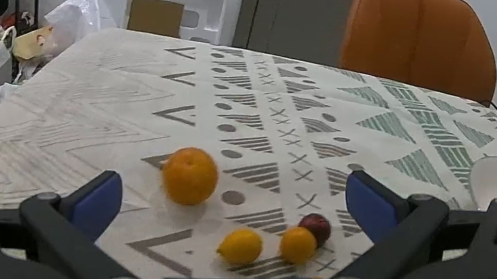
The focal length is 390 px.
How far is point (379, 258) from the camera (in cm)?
6.9
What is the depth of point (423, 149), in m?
0.420
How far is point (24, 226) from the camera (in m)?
0.082
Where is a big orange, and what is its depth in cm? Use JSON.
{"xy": [189, 171], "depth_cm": 26.6}
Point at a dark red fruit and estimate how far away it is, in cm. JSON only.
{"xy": [315, 223], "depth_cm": 26.0}
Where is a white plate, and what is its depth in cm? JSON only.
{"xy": [496, 176], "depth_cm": 34.3}
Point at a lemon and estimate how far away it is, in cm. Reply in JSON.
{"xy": [240, 246], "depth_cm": 23.0}
